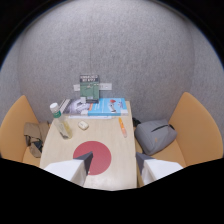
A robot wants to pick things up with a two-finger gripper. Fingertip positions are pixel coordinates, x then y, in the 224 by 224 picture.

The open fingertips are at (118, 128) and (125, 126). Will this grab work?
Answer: Yes

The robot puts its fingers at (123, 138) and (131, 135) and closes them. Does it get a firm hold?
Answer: No

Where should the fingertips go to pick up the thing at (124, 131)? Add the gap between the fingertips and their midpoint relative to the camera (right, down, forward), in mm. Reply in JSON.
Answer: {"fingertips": [[118, 127], [125, 126]], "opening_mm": 42, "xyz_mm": [56, 83, 484]}

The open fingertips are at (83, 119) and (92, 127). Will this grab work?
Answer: No

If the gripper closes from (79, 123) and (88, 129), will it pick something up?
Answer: Yes

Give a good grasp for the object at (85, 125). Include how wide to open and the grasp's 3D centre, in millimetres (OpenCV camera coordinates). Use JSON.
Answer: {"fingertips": [[76, 129], [87, 121]], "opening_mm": 88, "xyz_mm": [-175, 74, 484]}

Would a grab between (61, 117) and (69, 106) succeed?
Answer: No

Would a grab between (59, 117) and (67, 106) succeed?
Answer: No

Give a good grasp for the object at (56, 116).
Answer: [[50, 115], [62, 109]]

